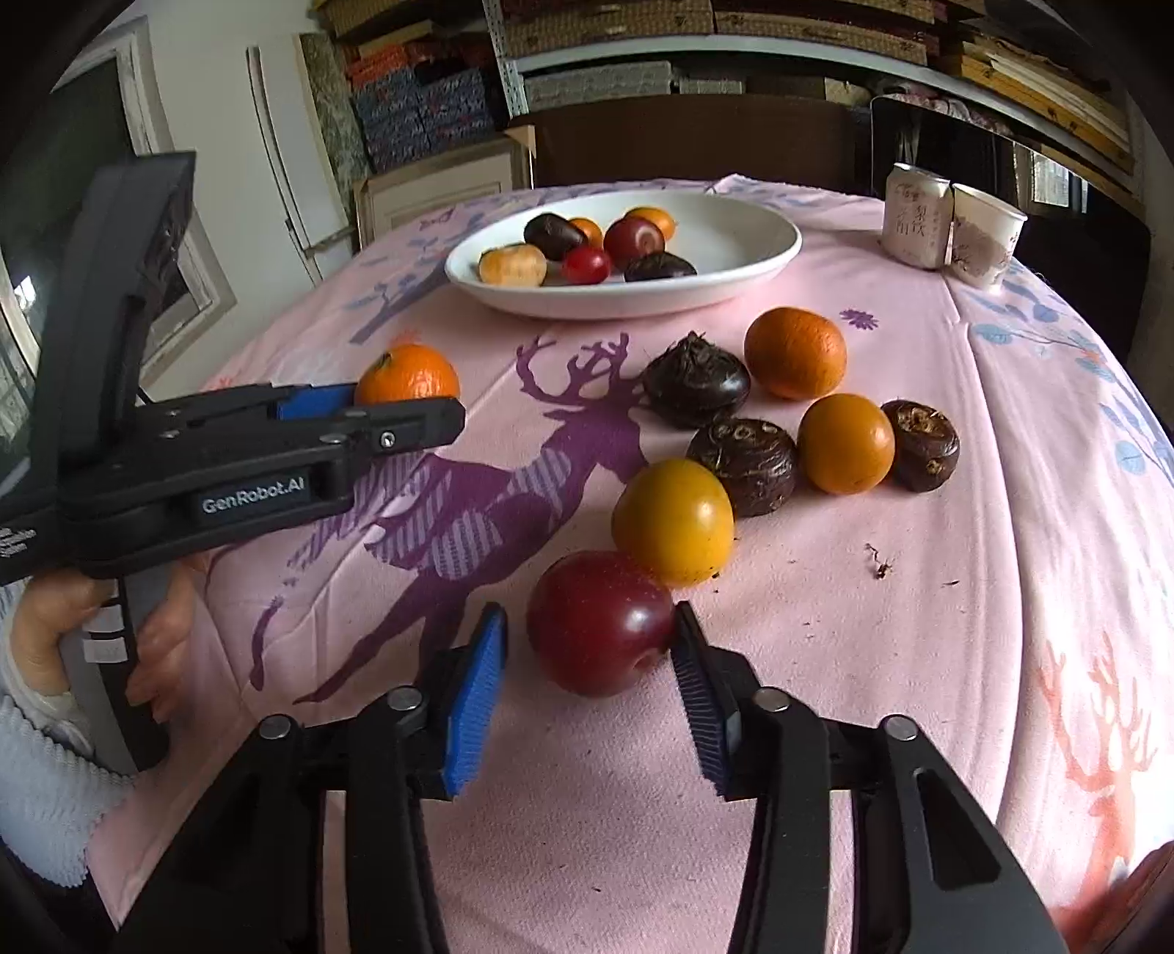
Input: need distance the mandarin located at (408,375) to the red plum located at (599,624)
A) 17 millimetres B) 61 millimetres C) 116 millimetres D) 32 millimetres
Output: C
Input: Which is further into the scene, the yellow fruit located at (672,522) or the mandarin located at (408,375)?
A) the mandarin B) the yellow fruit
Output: A
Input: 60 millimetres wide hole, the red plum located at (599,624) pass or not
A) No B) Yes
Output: B
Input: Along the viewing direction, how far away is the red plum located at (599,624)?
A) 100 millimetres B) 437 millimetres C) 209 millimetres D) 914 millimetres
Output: A
